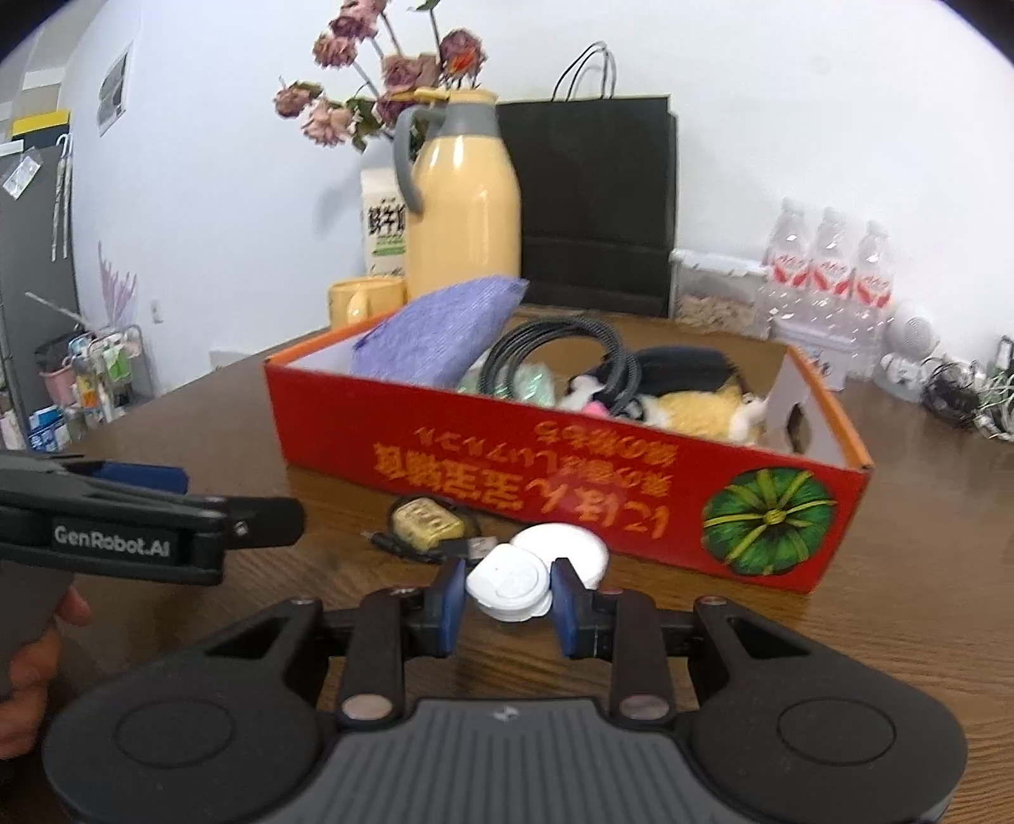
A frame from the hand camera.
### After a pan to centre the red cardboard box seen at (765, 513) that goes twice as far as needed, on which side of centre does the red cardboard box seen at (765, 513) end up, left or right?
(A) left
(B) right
(A)

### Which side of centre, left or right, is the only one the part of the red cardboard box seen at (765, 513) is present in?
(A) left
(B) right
(B)

